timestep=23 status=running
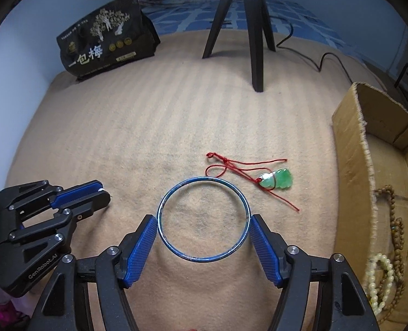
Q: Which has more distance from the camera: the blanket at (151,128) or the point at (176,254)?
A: The blanket at (151,128)
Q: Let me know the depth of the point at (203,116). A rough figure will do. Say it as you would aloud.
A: One hundred seventy-nine millimetres
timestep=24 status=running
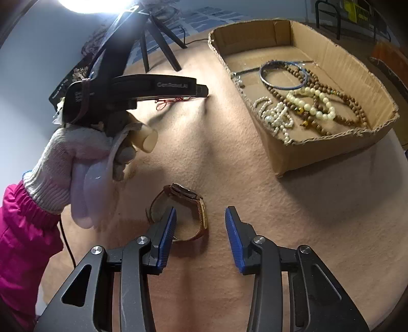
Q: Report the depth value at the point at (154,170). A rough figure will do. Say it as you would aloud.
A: One hundred eighty-eight millimetres
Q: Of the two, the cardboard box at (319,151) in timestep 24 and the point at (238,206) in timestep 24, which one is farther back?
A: The point at (238,206) in timestep 24
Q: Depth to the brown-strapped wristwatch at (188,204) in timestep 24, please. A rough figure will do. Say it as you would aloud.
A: One hundred fifty-six millimetres
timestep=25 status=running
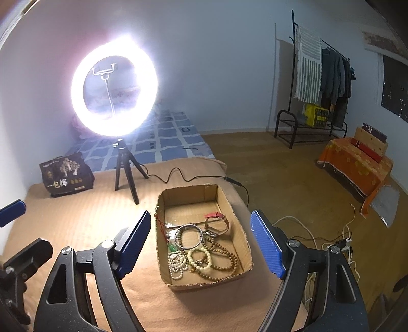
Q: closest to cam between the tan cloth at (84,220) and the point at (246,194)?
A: The tan cloth at (84,220)
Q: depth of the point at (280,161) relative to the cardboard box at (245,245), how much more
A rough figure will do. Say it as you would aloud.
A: One thousand thirty-five millimetres
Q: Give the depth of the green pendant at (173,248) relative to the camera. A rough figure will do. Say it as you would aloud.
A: Three hundred twenty-eight millimetres
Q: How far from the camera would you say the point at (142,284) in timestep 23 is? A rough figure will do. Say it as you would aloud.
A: One hundred thirteen millimetres
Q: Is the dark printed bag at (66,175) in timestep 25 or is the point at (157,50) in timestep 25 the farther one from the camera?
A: The point at (157,50) in timestep 25
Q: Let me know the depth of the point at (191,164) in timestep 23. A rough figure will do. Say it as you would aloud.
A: One hundred fifty-six millimetres
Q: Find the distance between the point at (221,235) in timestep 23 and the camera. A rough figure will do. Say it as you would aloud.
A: One hundred twenty-four millimetres
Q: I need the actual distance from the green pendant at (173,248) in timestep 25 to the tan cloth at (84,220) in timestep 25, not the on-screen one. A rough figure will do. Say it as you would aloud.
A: Three hundred eleven millimetres
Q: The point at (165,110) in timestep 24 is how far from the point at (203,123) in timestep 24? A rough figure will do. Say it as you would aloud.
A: Seventy-seven millimetres
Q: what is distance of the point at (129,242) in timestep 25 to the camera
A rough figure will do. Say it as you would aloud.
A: Seventy-seven millimetres
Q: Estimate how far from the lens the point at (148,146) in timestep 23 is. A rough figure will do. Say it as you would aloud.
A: One hundred seventy-three millimetres
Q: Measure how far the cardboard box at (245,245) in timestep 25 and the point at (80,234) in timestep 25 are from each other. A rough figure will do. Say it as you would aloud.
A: Four hundred forty-six millimetres
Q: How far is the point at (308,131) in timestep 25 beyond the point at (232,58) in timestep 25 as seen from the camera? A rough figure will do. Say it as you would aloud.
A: Five hundred sixty-nine millimetres
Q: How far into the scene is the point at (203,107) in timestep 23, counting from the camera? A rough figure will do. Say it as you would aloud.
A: One hundred eighty-five millimetres
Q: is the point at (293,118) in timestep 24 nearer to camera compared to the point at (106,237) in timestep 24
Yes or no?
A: Yes
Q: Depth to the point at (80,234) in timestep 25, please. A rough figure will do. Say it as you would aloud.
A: Three hundred thirty-two millimetres
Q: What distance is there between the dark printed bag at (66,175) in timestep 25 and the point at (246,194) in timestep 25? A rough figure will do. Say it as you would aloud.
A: Nine hundred seventy-six millimetres
